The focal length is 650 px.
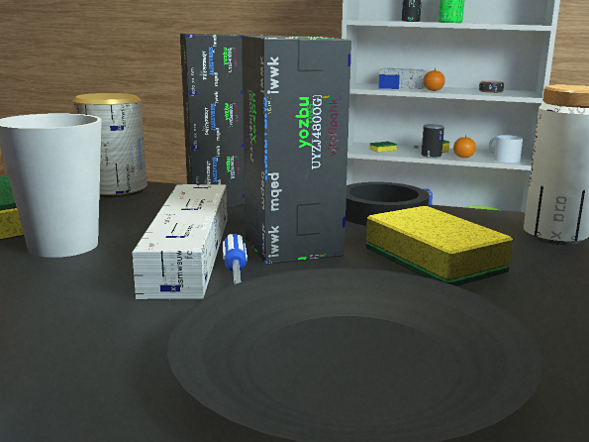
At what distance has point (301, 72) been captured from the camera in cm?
51.7

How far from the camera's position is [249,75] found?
549mm

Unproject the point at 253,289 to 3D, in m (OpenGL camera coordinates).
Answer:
(-0.028, -0.048, -0.457)

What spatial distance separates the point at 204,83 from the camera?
680mm

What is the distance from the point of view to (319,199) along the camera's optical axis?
55.3 centimetres

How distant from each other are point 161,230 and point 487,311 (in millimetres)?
258

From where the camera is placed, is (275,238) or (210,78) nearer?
(275,238)

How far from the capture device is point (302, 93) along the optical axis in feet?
1.71

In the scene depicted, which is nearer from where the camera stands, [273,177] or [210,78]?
[273,177]

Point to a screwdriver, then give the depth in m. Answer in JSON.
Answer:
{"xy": [235, 255], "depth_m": 0.531}

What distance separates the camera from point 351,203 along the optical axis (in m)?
0.67

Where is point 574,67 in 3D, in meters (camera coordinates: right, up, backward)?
(1.128, 0.617, -2.563)

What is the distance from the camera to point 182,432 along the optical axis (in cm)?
32.9

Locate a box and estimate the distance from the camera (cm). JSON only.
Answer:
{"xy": [181, 244], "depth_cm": 48.8}

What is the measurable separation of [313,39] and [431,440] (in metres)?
0.34

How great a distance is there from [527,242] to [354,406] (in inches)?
13.56

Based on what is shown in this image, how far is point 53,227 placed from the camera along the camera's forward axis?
0.56 metres

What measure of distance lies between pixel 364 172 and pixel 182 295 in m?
2.15
